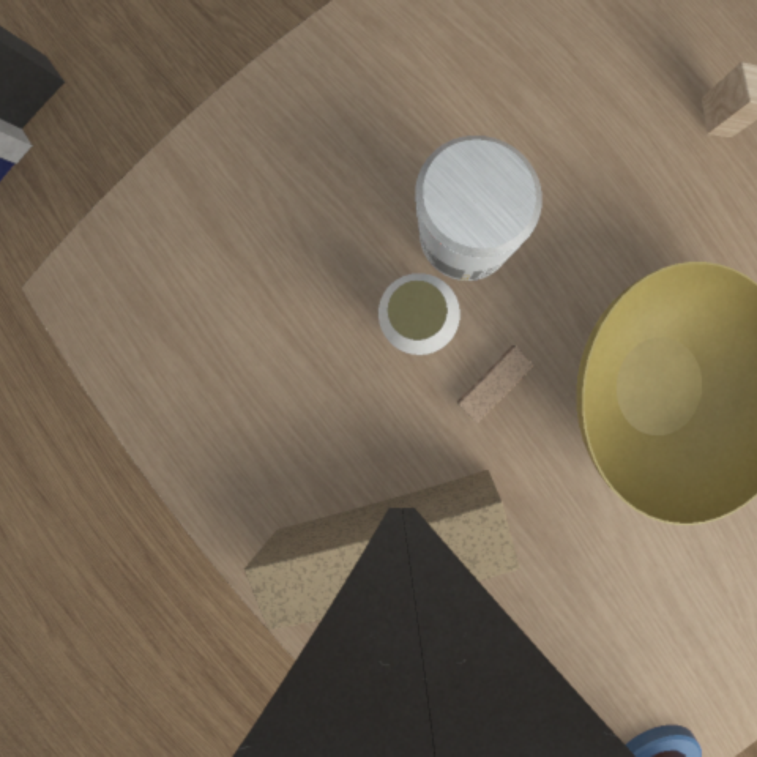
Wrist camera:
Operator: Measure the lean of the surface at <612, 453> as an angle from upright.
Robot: 43 deg
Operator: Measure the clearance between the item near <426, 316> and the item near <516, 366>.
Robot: 3.6 centimeters
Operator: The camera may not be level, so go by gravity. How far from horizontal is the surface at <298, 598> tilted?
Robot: 0 deg
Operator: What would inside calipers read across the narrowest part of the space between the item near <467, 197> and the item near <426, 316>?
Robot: 1.2 centimeters
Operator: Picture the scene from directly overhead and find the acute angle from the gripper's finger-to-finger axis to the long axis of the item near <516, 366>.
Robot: 46 deg
